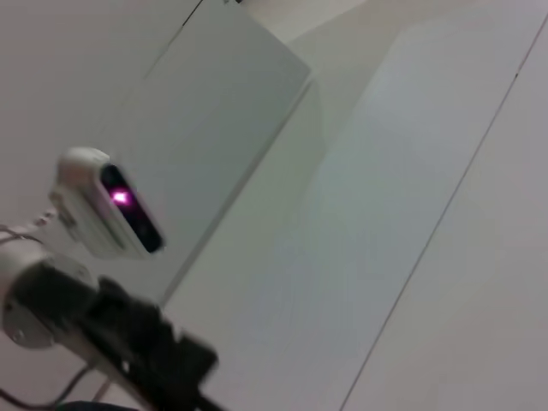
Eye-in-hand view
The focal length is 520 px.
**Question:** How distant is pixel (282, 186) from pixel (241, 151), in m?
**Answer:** 0.25

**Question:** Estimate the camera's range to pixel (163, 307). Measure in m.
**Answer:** 1.33

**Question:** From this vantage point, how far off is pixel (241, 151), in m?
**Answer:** 1.43

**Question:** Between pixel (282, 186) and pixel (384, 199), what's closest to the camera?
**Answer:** pixel (384, 199)

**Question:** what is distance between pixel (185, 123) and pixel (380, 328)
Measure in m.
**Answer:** 0.86

